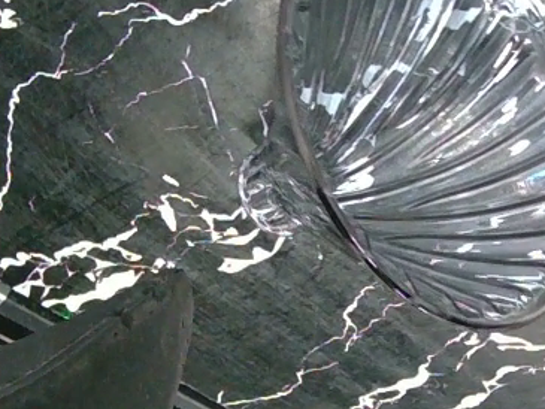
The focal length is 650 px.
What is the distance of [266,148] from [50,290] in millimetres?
117

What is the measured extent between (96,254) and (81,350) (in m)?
0.167

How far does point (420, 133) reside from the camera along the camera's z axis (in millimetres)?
212

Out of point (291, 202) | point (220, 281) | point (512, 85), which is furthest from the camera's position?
point (220, 281)

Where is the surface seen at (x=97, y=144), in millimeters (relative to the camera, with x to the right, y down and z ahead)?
(-58, -21, 234)

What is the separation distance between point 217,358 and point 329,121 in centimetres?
13.7

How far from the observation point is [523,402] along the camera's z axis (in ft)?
0.982

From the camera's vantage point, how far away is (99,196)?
249 mm

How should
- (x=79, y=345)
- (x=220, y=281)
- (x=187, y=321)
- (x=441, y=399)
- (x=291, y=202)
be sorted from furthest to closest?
(x=441, y=399) > (x=220, y=281) > (x=291, y=202) > (x=187, y=321) > (x=79, y=345)

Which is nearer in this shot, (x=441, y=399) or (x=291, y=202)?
(x=291, y=202)

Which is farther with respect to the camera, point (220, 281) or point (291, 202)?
point (220, 281)

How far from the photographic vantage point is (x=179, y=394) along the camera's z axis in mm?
320

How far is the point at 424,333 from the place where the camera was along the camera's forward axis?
27.7cm

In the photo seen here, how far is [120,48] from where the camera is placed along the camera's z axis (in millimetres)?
211

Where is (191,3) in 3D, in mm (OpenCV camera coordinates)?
(-23, -60, 199)

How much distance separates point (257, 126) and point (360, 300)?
91 millimetres

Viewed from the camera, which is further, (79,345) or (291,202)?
(291,202)

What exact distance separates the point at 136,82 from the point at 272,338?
0.128 m

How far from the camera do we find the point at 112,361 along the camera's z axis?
0.113 m

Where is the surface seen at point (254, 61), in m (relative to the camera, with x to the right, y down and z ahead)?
(-0.005, -0.045, 0.208)

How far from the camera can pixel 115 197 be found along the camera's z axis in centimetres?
24.9

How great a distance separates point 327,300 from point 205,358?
0.222 feet

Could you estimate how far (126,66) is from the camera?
0.215 meters
